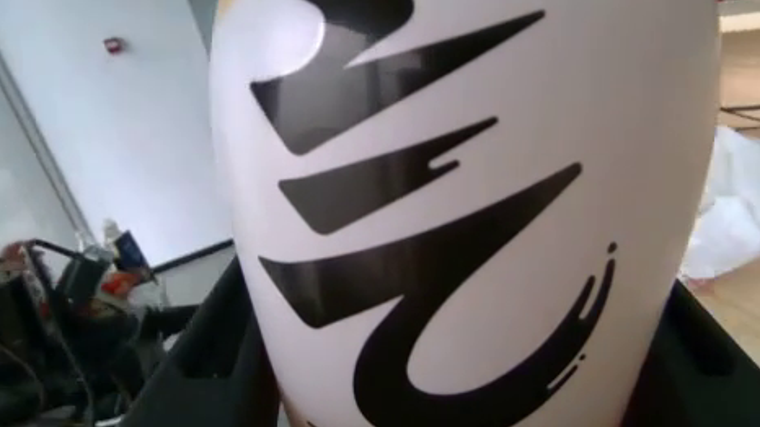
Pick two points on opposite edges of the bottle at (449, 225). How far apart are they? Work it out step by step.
Real size ≈ 6.1 cm
Edge pixels: (234, 225), (692, 225)
Size in the image = 692 - 234 = 458 px
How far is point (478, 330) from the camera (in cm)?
6.6
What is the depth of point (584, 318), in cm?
6.8
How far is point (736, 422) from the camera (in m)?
0.071
